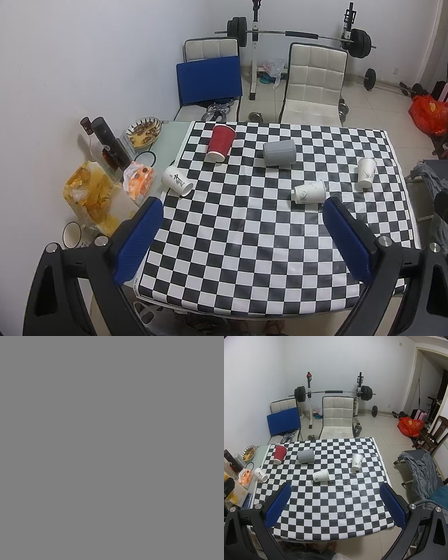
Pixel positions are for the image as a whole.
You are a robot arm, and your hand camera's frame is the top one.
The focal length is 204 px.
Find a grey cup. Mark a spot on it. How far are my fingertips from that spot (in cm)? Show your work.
Where the fingertips would meet: at (240, 192), depth ≈ 13.1 cm
Grey cup: at (279, 152), depth ≈ 65.4 cm
Ahead = object depth - fingertip depth = 65.4 - 13.1 = 52.3 cm
Right of the fingertips ≈ 12.5 cm
Down from the fingertips ≈ 0.9 cm
Distance = √(ahead² + right² + down²) = √(52.3² + 12.5² + 0.9²) = 53.8 cm
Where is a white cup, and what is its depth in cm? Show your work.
Pixel: (176, 180)
Edges: (172, 190), (183, 172)
Apparent size = √((183 - 172)² + (190 - 172)²) = 21 px
True size ≈ 6.6 cm
Depth = focal length · true size / apparent size = 204 · 6.6 / 21 = 64.1 cm
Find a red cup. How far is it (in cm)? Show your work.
Pixel: (221, 142)
Edges: (215, 162), (225, 126)
Apparent size = √((225 - 215)² + (162 - 126)²) = 37 px
True size ≈ 13.6 cm
Depth = focal length · true size / apparent size = 204 · 13.6 / 37 = 75.0 cm
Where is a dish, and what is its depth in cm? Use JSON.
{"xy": [143, 132], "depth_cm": 82.7}
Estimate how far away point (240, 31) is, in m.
1.80
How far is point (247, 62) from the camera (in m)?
2.46
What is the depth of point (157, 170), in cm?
70.9
